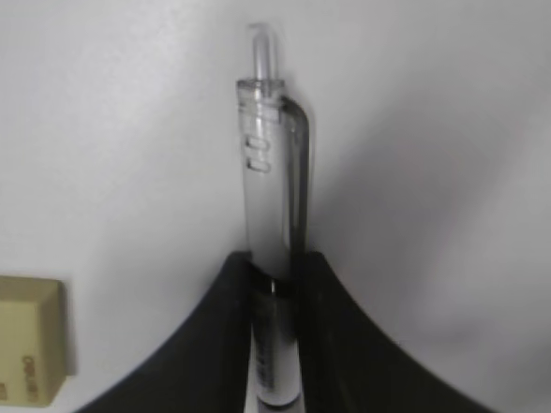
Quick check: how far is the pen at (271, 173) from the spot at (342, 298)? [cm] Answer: 3.2 cm
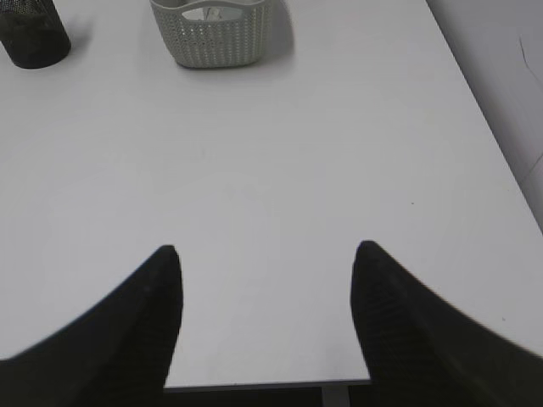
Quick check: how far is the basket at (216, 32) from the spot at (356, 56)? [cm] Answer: 18.4 cm
